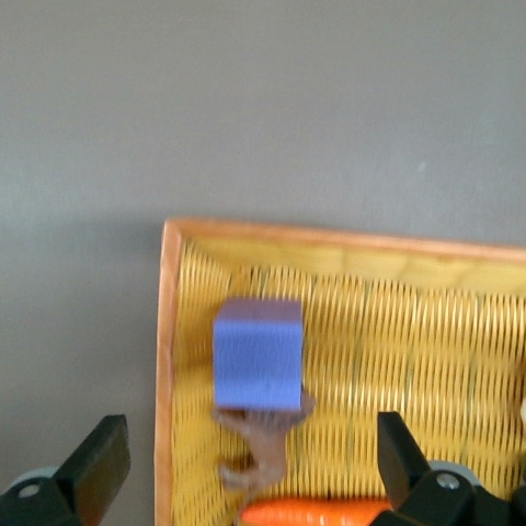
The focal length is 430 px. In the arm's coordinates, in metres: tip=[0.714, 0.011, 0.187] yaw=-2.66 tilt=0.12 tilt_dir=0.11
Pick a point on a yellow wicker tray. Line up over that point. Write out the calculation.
Yellow wicker tray: pixel (422, 340)
Spot straight below the gripper: (284, 342)
Gap right in the image: about 0.104 m
Gap up in the image: about -0.015 m
Image right, in the arm's axes = (cos(yaw), sin(yaw)) = (cos(-2.66), sin(-2.66)) = (-0.886, -0.463)
Image up, in the arm's axes = (-sin(yaw), cos(yaw)) = (0.463, -0.886)
Move = gap right * image right + gap up * image up = 0.104 * (-0.886, -0.463) + (-0.015) * (0.463, -0.886) = (-0.099, -0.035) m
Goal = tip + move = (0.714, 0.011) + (-0.099, -0.035) = (0.615, -0.024) m
Distance to move = sqrt((-0.099)^2 + (-0.035)^2) = 0.105 m
Lined up to begin with (within 0.02 m)? 0.105 >= 0.02, so no
